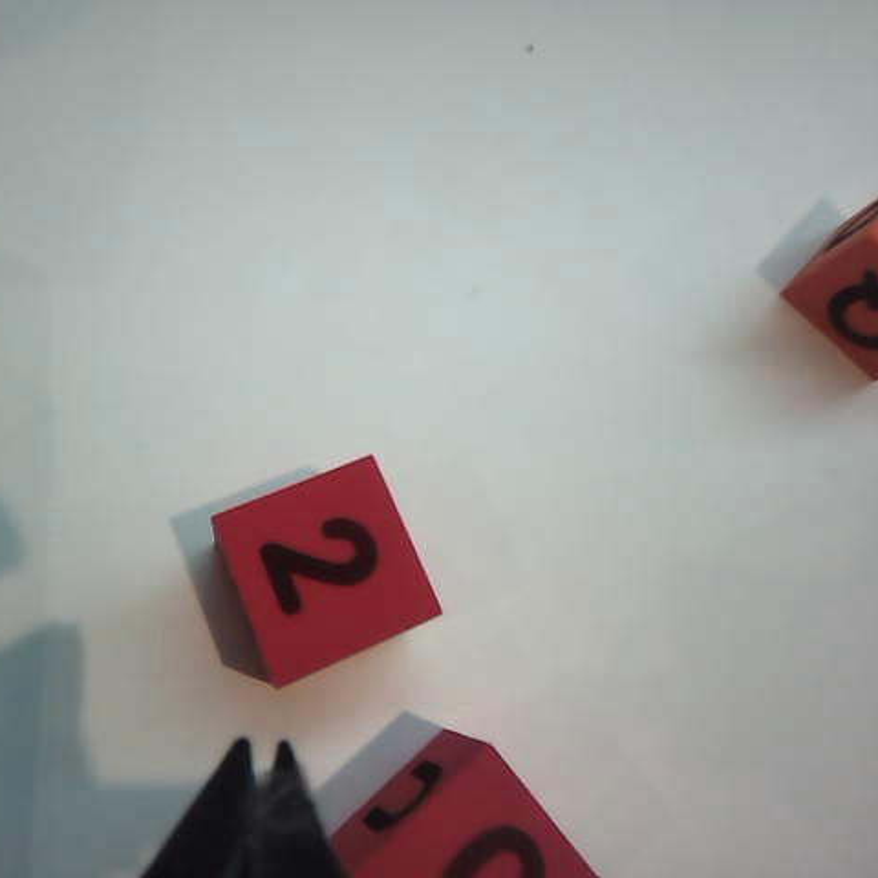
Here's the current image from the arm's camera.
If a robot sorting these two by position mixed up its rule and ordered them left-to-right instead of right-to-left, which comes first, the red block near (x=328, y=575) or the orange block near (x=851, y=291)?
the red block
If things can only be pushed rightward in the camera's view, which of the red block near (x=328, y=575) or the orange block near (x=851, y=291) should be pushed to widen the gap between them?
the orange block
